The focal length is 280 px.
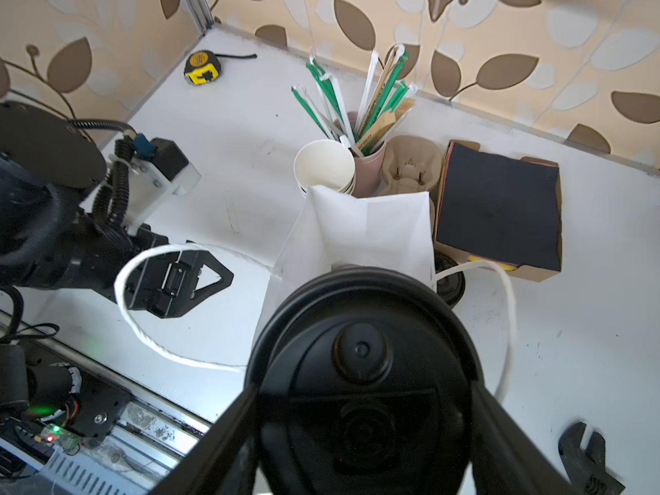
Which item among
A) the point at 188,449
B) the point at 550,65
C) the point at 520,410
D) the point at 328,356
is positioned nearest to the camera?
the point at 328,356

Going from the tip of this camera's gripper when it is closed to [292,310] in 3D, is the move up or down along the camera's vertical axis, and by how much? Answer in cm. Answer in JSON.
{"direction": "up", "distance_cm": 3.0}

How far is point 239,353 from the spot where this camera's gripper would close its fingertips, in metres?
0.415

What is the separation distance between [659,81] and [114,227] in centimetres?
80.5

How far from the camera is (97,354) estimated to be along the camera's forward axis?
48.6 cm

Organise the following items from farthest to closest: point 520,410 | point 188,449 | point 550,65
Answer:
point 550,65, point 188,449, point 520,410

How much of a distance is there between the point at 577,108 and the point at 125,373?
93.1 centimetres

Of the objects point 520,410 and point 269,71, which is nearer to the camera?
point 520,410

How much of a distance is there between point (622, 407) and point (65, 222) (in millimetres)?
686

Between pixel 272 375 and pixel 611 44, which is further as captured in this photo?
pixel 611 44

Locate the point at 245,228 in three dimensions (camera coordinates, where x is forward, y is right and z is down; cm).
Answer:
(54.9, -15.6, -3.4)

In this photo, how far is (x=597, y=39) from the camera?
16.15 inches

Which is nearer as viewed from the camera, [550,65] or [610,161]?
[550,65]

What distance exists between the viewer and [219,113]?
26.18 inches

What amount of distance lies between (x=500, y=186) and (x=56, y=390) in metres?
0.744

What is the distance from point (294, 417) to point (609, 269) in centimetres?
63.4

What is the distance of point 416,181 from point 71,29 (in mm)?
687

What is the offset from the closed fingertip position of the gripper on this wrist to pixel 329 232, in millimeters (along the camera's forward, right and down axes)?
(216, -10, -66)

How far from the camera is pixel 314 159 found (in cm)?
43.8

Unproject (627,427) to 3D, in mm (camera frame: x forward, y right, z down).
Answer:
(366, 443, 251)

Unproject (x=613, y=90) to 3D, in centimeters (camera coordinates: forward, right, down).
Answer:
(45.2, 52.8, -27.2)

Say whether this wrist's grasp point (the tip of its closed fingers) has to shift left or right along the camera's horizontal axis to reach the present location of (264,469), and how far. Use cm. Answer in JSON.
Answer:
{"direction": "left", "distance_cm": 3.1}

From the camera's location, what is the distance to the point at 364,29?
589 mm

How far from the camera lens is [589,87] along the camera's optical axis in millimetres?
467

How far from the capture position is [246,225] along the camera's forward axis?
0.551 meters

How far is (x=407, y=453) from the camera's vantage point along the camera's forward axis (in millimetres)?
82

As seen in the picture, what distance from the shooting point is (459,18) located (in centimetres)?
48.9
